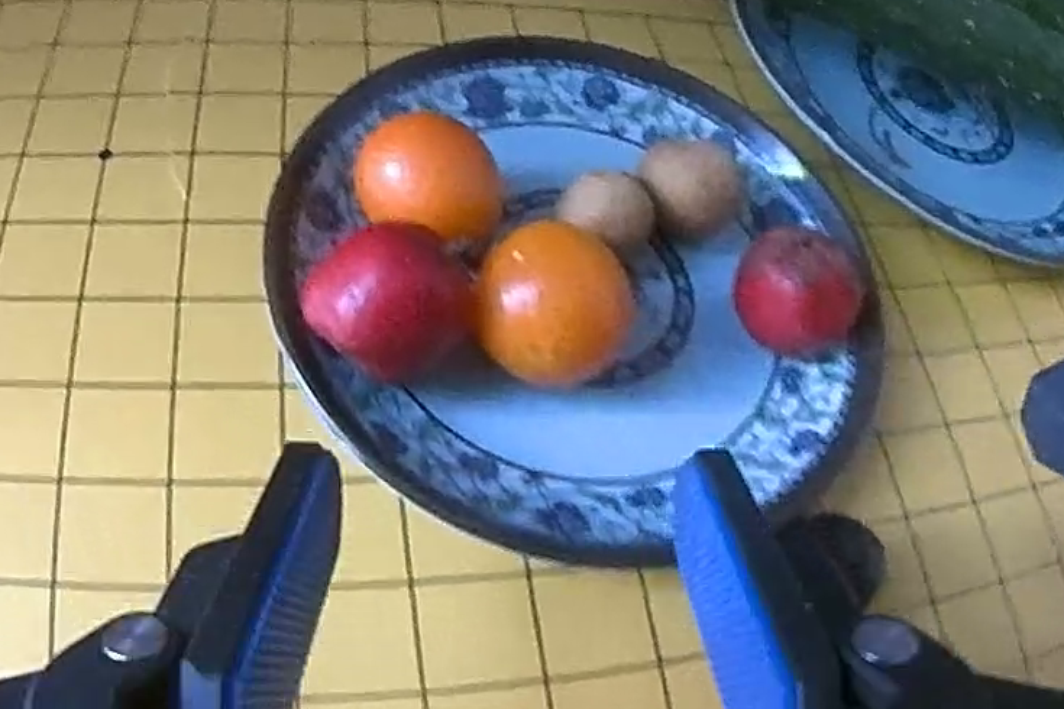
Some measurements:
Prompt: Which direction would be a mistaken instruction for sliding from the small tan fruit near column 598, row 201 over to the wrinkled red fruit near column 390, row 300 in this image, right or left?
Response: right

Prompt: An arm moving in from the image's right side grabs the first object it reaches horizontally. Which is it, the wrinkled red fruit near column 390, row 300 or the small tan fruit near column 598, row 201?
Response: the small tan fruit

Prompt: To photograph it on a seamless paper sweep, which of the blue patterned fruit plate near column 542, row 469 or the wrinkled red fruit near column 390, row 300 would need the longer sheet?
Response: the blue patterned fruit plate

